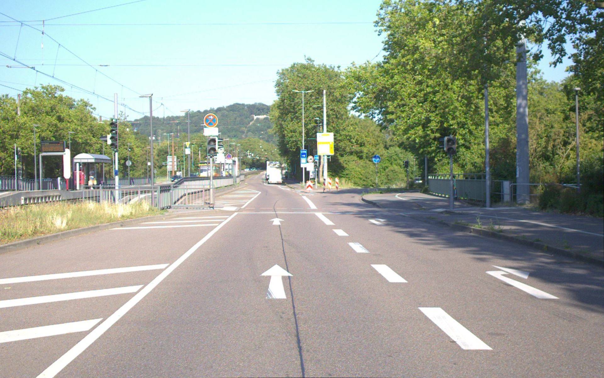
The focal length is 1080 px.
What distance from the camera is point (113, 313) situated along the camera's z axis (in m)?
11.6

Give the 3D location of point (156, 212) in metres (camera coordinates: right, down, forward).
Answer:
(-4.59, 0.85, 34.50)

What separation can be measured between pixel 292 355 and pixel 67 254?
35.9ft

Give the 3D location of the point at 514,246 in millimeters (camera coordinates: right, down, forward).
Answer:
(4481, 1263, 22489)

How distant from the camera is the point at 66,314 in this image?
1149 centimetres

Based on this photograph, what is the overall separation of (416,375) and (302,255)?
11522mm

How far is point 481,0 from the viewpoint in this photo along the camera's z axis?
28.2m

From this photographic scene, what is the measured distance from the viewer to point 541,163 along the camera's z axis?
148ft

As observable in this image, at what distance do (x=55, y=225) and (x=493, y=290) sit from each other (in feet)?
43.3

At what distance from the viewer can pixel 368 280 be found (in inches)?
604

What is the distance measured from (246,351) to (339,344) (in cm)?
90

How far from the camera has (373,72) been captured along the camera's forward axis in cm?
7374

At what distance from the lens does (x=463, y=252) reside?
20.7 metres

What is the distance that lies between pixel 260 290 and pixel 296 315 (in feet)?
8.25

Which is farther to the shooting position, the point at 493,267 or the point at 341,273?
the point at 493,267

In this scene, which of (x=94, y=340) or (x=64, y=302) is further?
(x=64, y=302)

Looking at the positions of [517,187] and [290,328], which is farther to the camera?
[517,187]

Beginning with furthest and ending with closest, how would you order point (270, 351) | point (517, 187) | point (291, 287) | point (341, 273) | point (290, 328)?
point (517, 187) → point (341, 273) → point (291, 287) → point (290, 328) → point (270, 351)

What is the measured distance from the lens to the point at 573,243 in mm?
20582

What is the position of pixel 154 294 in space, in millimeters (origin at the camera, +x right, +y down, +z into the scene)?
(-1817, 1358, 13504)

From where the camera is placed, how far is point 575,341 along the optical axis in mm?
9860

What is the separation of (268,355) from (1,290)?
580cm

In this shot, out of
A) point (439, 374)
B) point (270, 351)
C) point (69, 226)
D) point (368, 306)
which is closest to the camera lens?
point (439, 374)
